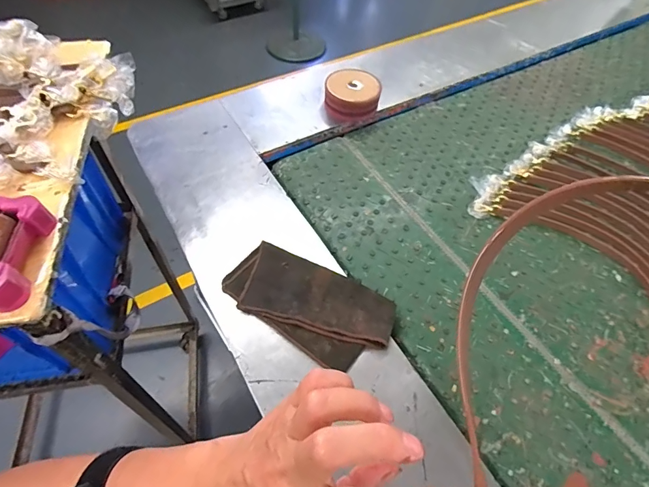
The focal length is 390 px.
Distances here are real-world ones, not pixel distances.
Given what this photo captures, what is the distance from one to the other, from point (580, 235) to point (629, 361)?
0.778 feet

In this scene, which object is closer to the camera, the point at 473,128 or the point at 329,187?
the point at 329,187

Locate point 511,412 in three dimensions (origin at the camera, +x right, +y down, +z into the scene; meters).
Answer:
(0.258, 0.233, 0.543)

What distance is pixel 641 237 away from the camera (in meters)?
0.709

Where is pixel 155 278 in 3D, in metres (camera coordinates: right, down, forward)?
(-0.621, 0.129, 1.447)

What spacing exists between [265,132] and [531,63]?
757mm

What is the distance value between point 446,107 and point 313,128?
0.340 metres

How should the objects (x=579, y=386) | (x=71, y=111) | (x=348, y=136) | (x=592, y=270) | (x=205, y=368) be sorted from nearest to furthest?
1. (x=71, y=111)
2. (x=579, y=386)
3. (x=592, y=270)
4. (x=348, y=136)
5. (x=205, y=368)

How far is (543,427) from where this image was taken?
53.6 cm

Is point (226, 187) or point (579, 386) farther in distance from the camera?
point (226, 187)

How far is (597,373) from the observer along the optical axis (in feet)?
1.908

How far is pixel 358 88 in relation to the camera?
33.33 inches

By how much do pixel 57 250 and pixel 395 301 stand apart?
46.1 cm

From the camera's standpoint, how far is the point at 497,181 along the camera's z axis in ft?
2.519

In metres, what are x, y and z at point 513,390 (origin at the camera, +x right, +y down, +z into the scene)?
(0.269, 0.209, 0.560)

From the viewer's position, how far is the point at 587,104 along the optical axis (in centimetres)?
94.9

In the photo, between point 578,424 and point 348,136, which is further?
point 348,136

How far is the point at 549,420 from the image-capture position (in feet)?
1.779

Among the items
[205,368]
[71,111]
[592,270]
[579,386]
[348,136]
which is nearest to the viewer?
[71,111]

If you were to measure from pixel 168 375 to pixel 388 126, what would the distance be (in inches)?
43.38

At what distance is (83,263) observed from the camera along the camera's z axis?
0.714 metres

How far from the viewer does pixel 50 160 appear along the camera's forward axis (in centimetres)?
44.1

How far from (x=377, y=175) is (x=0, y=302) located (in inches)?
24.81
